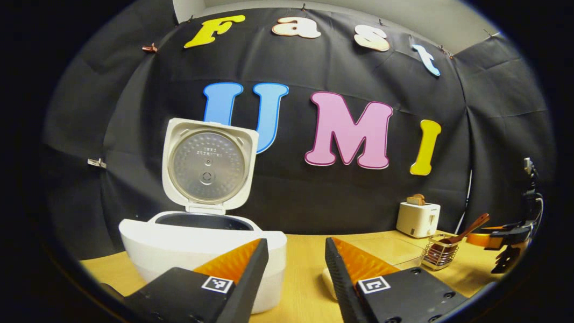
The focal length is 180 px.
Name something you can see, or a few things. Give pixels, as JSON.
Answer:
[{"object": "rice cooker", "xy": [202, 243]}]

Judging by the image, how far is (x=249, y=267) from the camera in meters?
0.085

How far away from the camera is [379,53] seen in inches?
22.02

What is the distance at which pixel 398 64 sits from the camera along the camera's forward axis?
54.9cm

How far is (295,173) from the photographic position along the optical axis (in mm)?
615

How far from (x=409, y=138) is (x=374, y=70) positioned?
0.368 meters

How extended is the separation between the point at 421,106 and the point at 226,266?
2.851 feet

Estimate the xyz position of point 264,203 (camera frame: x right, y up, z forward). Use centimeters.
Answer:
(-8.6, -17.7, 62.4)

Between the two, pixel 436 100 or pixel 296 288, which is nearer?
pixel 296 288

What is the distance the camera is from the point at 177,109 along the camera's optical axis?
58.1 cm

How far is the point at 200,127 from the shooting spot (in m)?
0.370

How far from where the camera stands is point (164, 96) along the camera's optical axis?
22.61 inches

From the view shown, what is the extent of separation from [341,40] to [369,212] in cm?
88.3

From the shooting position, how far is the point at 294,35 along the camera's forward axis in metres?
0.572

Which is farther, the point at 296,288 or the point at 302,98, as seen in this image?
the point at 302,98

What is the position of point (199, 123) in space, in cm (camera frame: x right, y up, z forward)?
(-20.9, 10.1, 36.2)

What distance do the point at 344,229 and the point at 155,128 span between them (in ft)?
3.131

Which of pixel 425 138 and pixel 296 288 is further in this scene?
pixel 425 138
